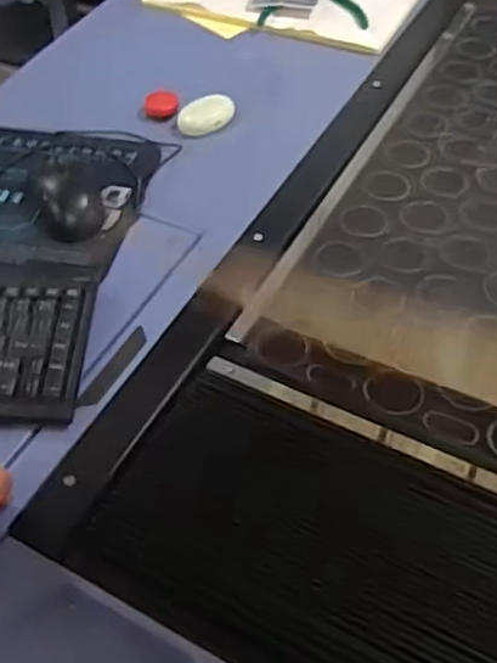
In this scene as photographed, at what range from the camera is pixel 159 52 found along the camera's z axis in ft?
2.86

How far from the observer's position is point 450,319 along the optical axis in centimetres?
59.7

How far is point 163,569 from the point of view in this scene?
0.47 meters

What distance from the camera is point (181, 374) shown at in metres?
0.55

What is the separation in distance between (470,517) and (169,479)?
0.20 metres

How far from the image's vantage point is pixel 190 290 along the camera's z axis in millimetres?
610

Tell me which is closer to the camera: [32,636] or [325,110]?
[32,636]

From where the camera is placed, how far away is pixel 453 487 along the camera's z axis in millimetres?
515

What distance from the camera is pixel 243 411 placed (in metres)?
0.53

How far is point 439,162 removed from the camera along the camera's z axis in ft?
2.39

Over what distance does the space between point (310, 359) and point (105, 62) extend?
492mm

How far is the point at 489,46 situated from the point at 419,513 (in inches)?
22.86

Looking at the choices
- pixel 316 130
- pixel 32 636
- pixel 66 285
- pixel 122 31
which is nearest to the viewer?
pixel 32 636

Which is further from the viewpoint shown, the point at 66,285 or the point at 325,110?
the point at 325,110

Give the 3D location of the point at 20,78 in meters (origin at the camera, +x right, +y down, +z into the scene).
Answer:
(-0.264, -0.290, 0.828)

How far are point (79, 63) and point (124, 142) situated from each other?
0.17 meters

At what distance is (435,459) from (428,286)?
0.473ft

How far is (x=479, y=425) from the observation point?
20.92 inches

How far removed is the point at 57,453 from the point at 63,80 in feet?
1.65

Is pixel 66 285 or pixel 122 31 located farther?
pixel 122 31

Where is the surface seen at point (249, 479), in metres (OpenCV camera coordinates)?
(-0.001, 0.101, 0.501)

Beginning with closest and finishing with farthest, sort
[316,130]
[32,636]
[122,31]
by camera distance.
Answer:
[32,636] < [316,130] < [122,31]

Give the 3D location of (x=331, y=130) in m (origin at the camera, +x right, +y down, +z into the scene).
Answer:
(0.080, -0.202, 0.766)
